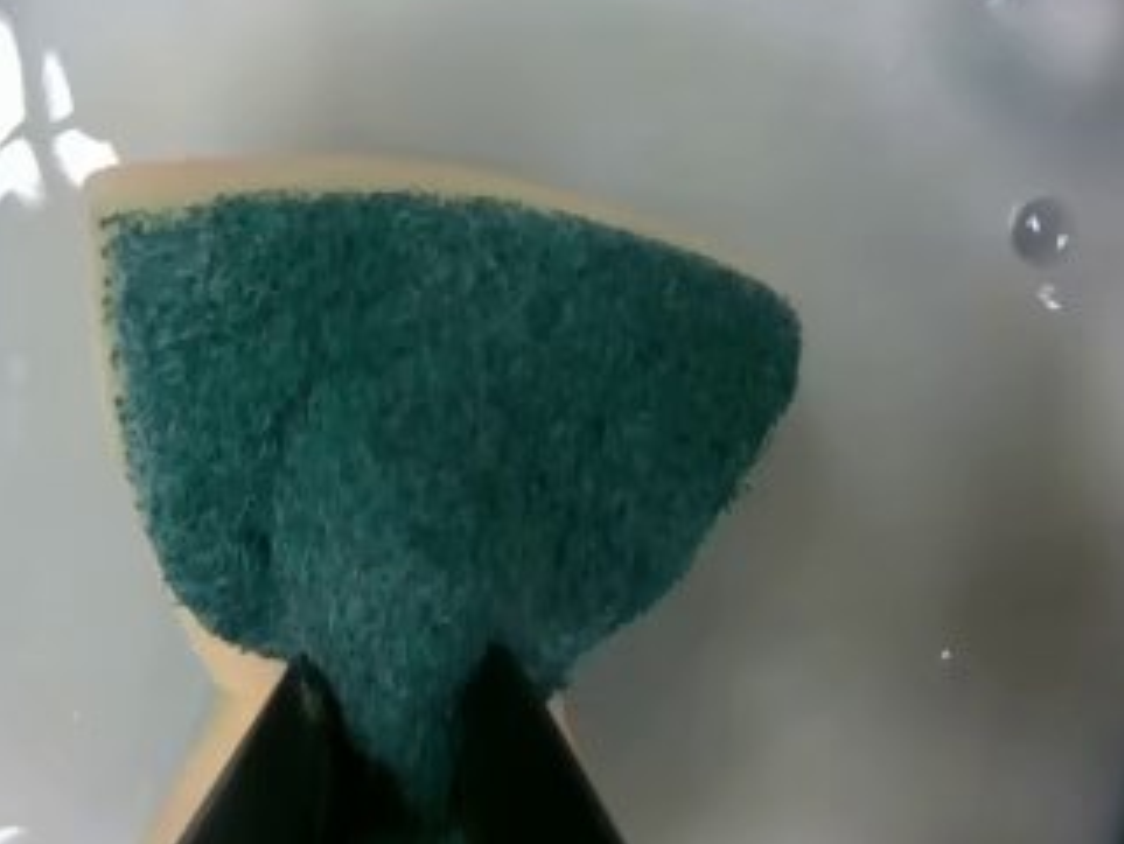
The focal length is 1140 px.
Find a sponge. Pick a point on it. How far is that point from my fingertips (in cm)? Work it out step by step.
Where the fingertips would meet: at (400, 710), depth ≈ 9.5 cm
Sponge: at (453, 379), depth ≈ 9.3 cm
Forward = object depth - fingertip depth = 9.3 - 9.5 = -0.2 cm
Right of the fingertips ≈ 0.4 cm
Down from the fingertips ≈ -2.8 cm
Total distance = sqrt(forward^2 + right^2 + down^2) = sqrt((-0.2)^2 + 0.4^2 + (-2.8)^2) = 2.8 cm
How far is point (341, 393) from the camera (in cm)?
9.3
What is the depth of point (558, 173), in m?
0.13
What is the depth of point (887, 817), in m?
0.13
